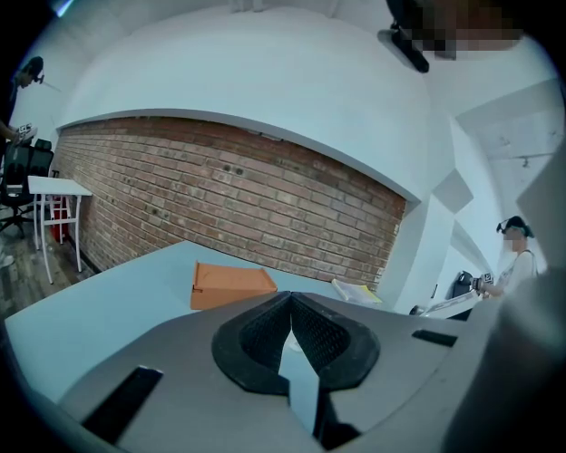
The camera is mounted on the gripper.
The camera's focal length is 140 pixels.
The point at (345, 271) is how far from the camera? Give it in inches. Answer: ~29.2 in
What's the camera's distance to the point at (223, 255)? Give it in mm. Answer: ~659 mm
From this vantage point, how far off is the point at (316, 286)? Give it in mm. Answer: ~639 mm
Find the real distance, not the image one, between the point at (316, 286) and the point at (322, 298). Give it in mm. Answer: ~613 mm
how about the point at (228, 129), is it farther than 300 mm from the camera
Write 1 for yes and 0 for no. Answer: 1
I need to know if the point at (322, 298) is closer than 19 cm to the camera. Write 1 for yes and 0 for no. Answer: 1
